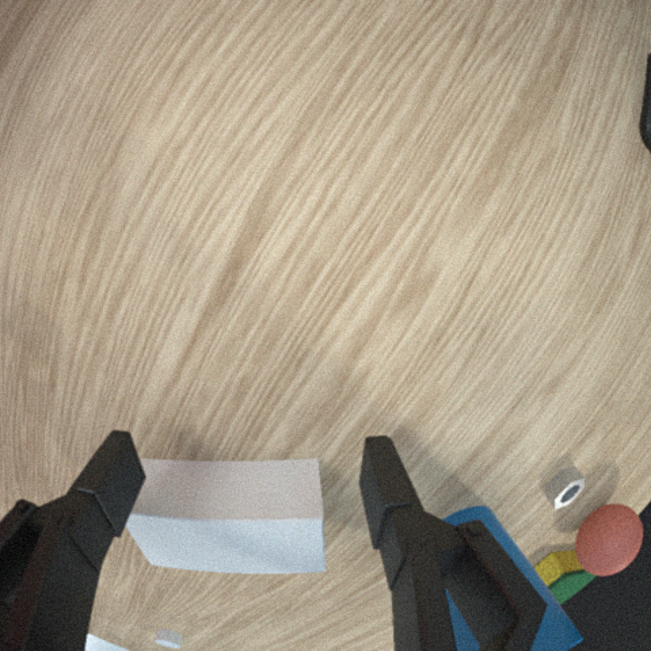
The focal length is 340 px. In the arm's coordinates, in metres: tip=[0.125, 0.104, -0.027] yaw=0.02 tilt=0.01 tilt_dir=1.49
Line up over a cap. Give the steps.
Cap: pixel (168, 638)
Where the gripper would land: (251, 423)
Gap right in the picture ≈ -0.121 m
Gap up in the picture ≈ -0.299 m
Picture right, in the arm's axes = (cos(yaw), sin(yaw)) = (cos(0.02), sin(0.02)) = (1.000, 0.020)
Picture up, in the arm's axes = (-sin(yaw), cos(yaw)) = (-0.020, 1.000)
Move = gap right × picture right + gap up × picture up = -0.121 × (1.000, 0.020) + (-0.299) × (-0.020, 1.000) = (-0.115, -0.301) m
Goal = tip + move = (0.125, 0.104) + (-0.115, -0.301) = (0.010, -0.197) m
Length of the move = √((-0.115)² + (-0.301)²) = 0.322 m
Lined up already (within 0.02 m)? 0.322 ≥ 0.02, so no
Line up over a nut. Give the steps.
Nut: pixel (563, 483)
Where the gripper would land: (251, 423)
Gap right in the picture ≈ 0.186 m
Gap up in the picture ≈ -0.062 m
Picture right, in the arm's axes = (cos(yaw), sin(yaw)) = (cos(0.02), sin(0.02)) = (1.000, 0.020)
Picture up, in the arm's axes = (-sin(yaw), cos(yaw)) = (-0.020, 1.000)
Move = gap right × picture right + gap up × picture up = 0.186 × (1.000, 0.020) + (-0.062) × (-0.020, 1.000) = (0.187, -0.058) m
Goal = tip + move = (0.125, 0.104) + (0.187, -0.058) = (0.312, 0.046) m
Length of the move = √(0.187² + (-0.058)²) = 0.196 m
Lined up already (within 0.02 m)? 0.196 ≥ 0.02, so no
